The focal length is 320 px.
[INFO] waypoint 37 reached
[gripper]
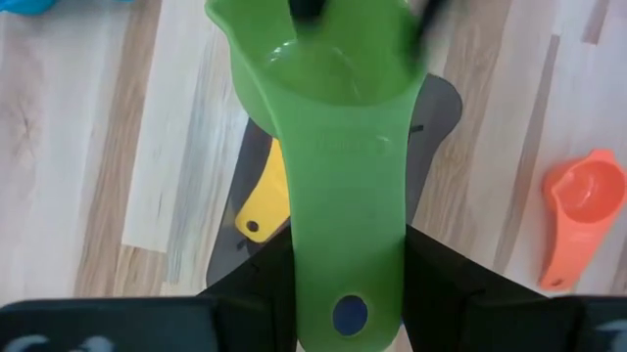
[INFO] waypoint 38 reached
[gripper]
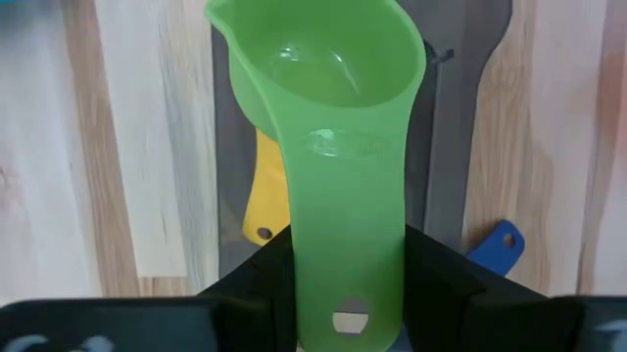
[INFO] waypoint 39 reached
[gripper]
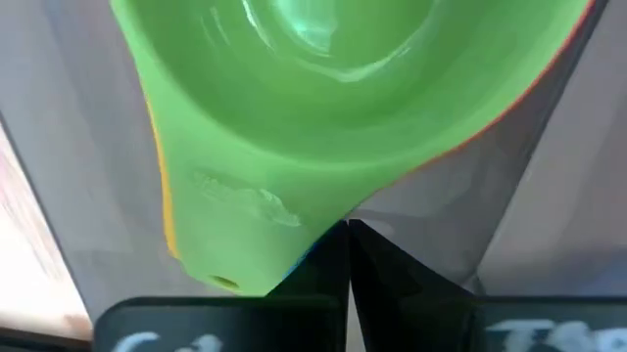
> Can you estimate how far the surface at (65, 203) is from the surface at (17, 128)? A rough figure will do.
Around 2 inches.
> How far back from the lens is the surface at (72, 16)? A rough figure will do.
Around 5 inches.
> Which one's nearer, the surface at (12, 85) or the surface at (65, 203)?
The surface at (12, 85).
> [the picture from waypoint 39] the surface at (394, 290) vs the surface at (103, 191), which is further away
The surface at (103, 191).
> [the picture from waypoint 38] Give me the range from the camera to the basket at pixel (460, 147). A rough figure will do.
Around 9 inches.
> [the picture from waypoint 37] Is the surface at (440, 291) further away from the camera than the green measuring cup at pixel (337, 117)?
Nope.
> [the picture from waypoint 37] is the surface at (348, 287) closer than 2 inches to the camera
Nope.
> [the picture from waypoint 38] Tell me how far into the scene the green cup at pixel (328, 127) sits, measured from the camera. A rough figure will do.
Around 3 inches.
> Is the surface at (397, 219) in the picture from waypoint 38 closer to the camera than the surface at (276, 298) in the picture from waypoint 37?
Nope.
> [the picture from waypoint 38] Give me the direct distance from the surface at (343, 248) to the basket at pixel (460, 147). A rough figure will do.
Around 7 inches.
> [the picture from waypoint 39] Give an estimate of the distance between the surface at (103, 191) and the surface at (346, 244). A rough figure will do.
Around 6 inches.
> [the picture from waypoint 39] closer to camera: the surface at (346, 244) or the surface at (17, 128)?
The surface at (346, 244).
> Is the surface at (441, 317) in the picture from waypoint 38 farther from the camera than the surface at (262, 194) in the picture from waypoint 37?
Nope.
